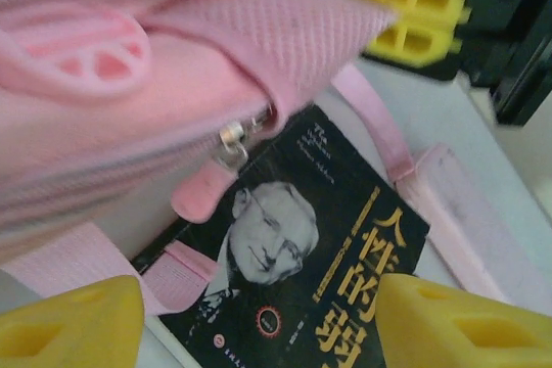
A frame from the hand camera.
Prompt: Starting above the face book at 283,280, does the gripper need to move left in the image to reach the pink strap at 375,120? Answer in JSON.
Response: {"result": "no"}

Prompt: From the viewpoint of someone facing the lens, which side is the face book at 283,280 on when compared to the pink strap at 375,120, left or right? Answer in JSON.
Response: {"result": "right"}

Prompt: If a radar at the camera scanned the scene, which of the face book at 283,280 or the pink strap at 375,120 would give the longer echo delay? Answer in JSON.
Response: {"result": "the pink strap"}

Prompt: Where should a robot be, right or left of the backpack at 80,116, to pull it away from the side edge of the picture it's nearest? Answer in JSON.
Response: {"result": "right"}

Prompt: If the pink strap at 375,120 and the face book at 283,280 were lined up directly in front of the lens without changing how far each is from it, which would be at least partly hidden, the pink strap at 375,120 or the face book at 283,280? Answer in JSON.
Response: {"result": "the pink strap"}

